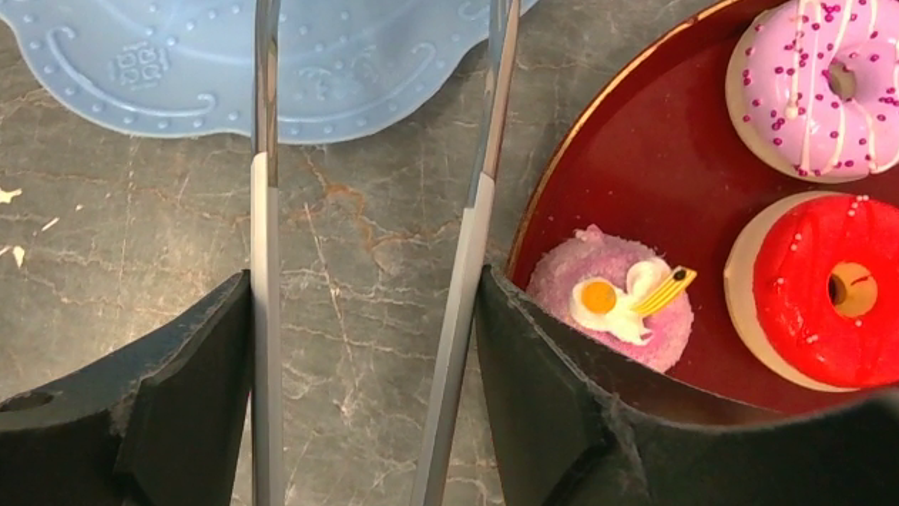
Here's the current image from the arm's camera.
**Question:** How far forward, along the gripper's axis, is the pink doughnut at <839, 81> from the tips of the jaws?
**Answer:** Projected onto the approach axis, the distance from the fingertips to the pink doughnut at <839, 81> comes to 0.089 m.

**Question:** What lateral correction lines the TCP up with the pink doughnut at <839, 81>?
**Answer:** Laterally, the pink doughnut at <839, 81> lies away from the gripper tips by 0.164 m right.

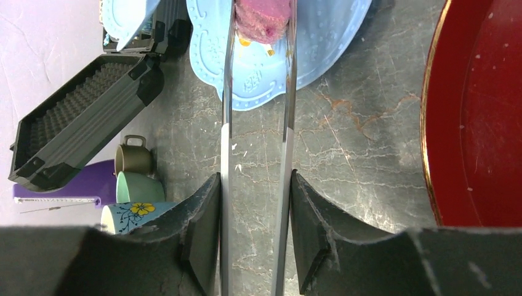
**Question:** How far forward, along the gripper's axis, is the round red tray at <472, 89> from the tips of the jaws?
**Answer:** Projected onto the approach axis, the distance from the fingertips to the round red tray at <472, 89> comes to 0.022 m.

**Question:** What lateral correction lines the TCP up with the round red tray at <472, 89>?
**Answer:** Laterally, the round red tray at <472, 89> lies away from the gripper tips by 0.105 m right.

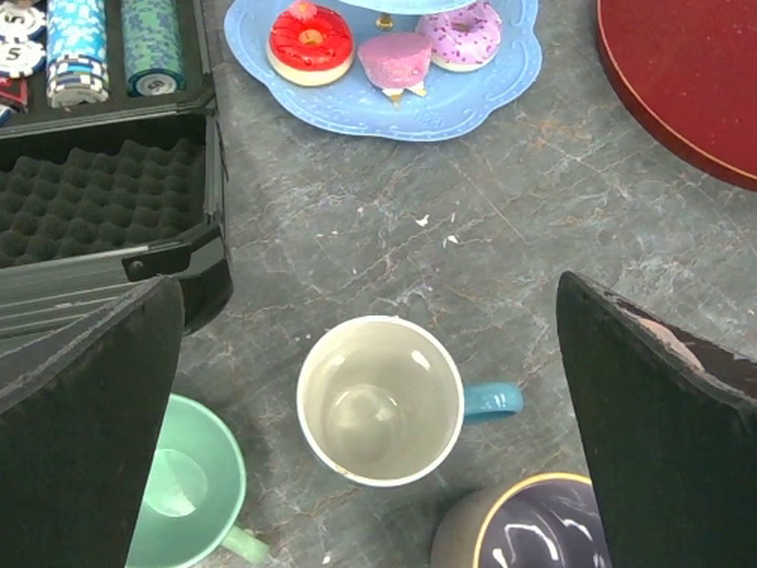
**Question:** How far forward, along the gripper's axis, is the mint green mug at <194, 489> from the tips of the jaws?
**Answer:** Projected onto the approach axis, the distance from the fingertips to the mint green mug at <194, 489> comes to 0.029 m.

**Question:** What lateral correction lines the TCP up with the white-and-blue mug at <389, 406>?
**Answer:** Laterally, the white-and-blue mug at <389, 406> lies away from the gripper tips by 0.012 m right.

